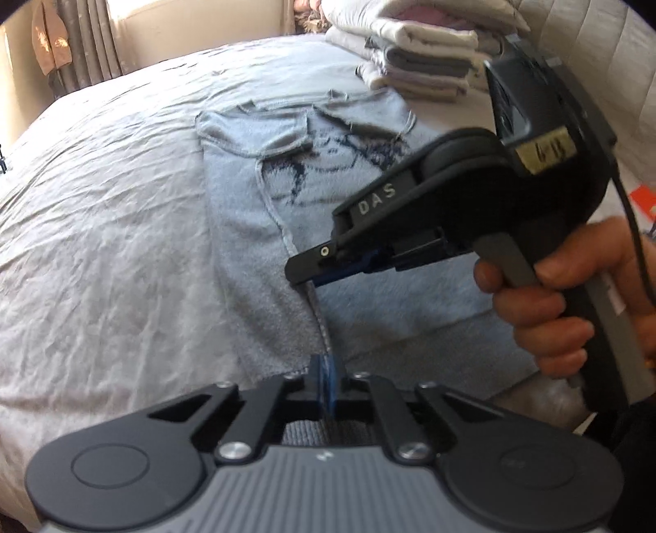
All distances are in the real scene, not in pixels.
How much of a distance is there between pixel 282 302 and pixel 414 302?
9.3cm

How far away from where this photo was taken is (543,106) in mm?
87

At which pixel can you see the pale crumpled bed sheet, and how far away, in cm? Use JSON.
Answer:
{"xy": [103, 205], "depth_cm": 30.5}

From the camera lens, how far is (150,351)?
193mm

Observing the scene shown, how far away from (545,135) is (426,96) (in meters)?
0.516

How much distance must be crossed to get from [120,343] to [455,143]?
0.807 ft

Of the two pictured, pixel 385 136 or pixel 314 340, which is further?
pixel 385 136

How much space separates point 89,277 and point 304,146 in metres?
0.280

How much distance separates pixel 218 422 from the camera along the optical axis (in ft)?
0.257

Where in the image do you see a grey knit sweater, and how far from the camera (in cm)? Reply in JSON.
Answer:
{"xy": [254, 230], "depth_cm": 24.7}

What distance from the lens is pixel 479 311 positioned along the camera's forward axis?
0.677 feet

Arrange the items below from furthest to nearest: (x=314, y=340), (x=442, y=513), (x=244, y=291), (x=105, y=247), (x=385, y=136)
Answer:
(x=385, y=136)
(x=105, y=247)
(x=244, y=291)
(x=314, y=340)
(x=442, y=513)

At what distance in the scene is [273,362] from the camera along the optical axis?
6.87 inches

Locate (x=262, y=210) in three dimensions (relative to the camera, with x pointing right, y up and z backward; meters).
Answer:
(-0.055, 0.071, -0.267)

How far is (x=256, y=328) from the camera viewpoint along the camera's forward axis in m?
0.195

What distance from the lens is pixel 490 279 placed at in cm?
13.2

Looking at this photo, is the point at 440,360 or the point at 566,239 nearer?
the point at 566,239

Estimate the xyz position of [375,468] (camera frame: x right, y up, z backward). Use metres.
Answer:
(0.011, -0.038, -0.057)

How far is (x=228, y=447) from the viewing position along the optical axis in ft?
0.204
